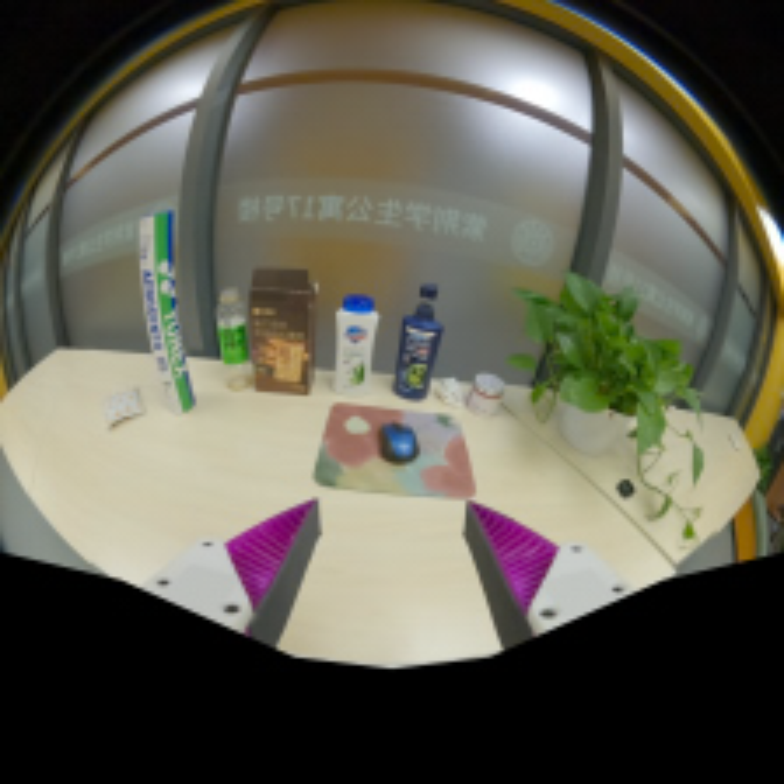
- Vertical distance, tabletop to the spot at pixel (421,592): 0.0 cm
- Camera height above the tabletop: 37.1 cm
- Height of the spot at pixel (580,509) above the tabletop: 0.0 cm
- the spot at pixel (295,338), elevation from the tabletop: 13.0 cm
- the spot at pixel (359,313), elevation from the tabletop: 18.0 cm
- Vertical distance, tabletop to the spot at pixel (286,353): 9.6 cm
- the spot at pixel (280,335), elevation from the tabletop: 13.4 cm
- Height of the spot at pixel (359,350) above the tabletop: 10.8 cm
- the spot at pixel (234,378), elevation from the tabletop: 3.3 cm
